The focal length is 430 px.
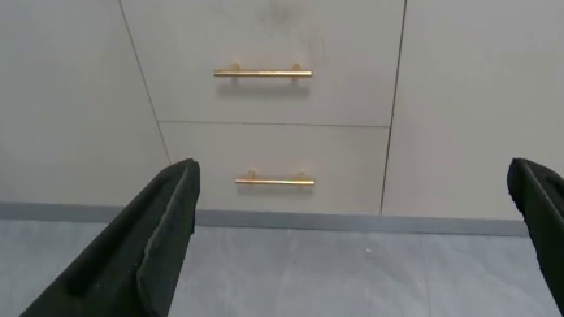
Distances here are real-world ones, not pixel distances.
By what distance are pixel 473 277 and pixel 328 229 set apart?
329mm

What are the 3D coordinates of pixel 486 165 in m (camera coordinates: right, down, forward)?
(0.373, 0.013, 0.743)

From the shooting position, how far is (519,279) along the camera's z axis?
0.831m

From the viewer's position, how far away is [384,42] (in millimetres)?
617

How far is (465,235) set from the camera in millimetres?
925

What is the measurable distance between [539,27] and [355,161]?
357 millimetres

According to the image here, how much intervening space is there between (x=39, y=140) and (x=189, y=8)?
425 millimetres

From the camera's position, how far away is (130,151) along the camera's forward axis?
825 mm

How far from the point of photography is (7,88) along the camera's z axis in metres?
0.767

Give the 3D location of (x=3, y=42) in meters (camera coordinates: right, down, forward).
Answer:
(-0.425, -0.177, 0.705)

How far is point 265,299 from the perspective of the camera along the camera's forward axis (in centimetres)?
84.5

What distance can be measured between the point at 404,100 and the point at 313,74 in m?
0.152

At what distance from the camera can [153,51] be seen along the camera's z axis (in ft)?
2.224

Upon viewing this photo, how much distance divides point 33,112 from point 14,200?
0.283 metres

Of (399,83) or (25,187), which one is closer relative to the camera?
(399,83)

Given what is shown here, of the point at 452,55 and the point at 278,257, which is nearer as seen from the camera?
the point at 452,55

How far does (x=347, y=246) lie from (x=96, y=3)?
64.5cm

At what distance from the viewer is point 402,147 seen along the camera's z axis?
735mm

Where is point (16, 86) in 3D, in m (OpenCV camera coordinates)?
(-0.440, -0.119, 0.760)

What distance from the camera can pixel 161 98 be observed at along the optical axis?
2.404ft

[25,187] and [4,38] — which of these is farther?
[25,187]
